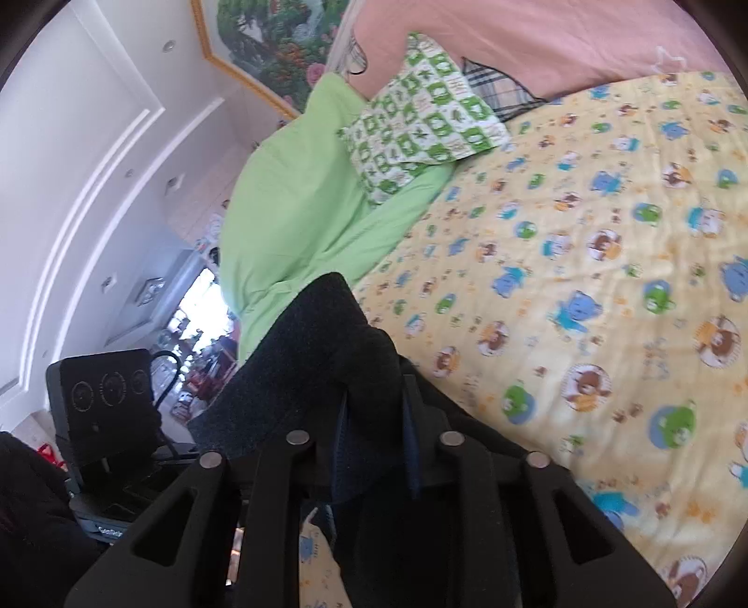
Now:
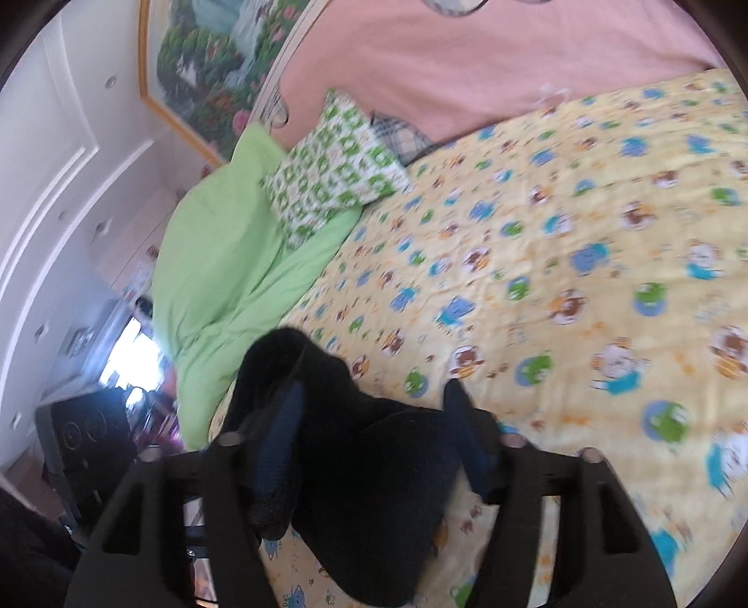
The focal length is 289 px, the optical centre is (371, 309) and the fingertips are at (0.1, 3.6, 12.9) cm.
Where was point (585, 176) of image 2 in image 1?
[726, 165]
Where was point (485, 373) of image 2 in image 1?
[610, 413]
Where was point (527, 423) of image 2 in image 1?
[651, 505]
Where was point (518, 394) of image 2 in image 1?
[649, 456]
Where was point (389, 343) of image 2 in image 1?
[488, 337]
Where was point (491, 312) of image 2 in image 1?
[623, 322]
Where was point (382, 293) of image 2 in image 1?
[481, 268]
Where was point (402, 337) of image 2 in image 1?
[507, 333]
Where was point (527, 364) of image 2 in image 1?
[665, 415]
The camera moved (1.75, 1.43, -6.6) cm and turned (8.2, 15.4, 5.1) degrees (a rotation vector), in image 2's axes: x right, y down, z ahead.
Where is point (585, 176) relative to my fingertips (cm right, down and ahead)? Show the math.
Match in image 1: (726, 165)
Lens distortion: too large to triangulate
Depth ≈ 19.6 cm
Right of the camera ≈ 20.3 cm
Down from the camera ≈ -12.7 cm
From the fingertips = (right, down, depth) - fingertips = (20.3, -12.7, 19.6) - (0.1, 3.6, 12.9) = (20.2, -16.3, 6.7) cm
Between the fingers? no
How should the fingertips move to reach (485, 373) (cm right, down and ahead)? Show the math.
Match in image 1: (610, 413)
Lens distortion: too large to triangulate
Depth ≈ 19.2 cm
Right of the camera ≈ 8.2 cm
Down from the camera ≈ 4.6 cm
From the fingertips = (right, down, depth) - fingertips = (8.2, 4.6, 19.2) - (0.1, 3.6, 12.9) = (8.1, 1.0, 6.3) cm
Between the fingers? no
